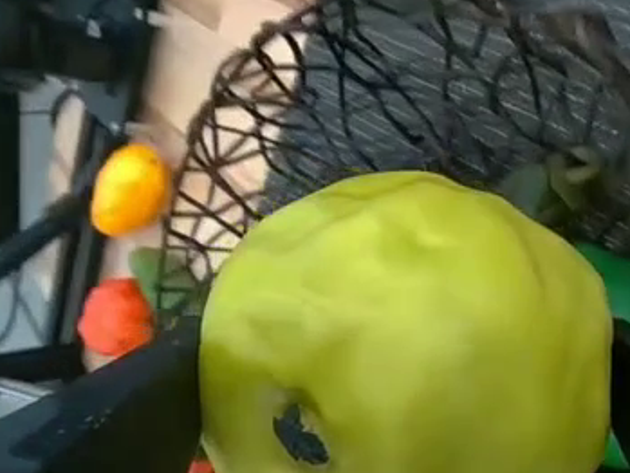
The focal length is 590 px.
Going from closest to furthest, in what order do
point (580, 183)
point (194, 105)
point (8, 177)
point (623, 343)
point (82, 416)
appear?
point (82, 416)
point (623, 343)
point (580, 183)
point (194, 105)
point (8, 177)

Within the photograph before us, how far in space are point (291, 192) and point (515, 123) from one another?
0.605ft

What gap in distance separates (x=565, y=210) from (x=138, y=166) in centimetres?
38.5

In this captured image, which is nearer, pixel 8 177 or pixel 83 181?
pixel 83 181

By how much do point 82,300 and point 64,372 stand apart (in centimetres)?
9.7

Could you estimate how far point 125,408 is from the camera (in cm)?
7.4

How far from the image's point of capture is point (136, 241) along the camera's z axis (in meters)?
0.609

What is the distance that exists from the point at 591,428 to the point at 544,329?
0.063 feet

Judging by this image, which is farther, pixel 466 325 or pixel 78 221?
pixel 78 221

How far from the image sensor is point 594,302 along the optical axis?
0.295 ft

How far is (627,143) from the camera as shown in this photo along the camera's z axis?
0.244m

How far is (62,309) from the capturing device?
2.347 feet

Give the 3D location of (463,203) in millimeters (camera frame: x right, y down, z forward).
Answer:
(23, -5, 90)

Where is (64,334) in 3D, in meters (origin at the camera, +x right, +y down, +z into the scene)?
(-0.297, 0.118, 0.718)

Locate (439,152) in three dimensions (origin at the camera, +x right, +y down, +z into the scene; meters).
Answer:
(0.071, -0.048, 0.330)

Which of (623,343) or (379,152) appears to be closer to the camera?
(623,343)

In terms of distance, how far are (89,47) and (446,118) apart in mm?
368

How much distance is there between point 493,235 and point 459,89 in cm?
25.6

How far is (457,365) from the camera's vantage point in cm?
7.6

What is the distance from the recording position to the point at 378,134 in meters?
0.366

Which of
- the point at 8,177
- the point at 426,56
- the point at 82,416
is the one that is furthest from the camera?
the point at 8,177

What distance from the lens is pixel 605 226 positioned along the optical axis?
0.236 m

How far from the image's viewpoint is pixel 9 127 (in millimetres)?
806
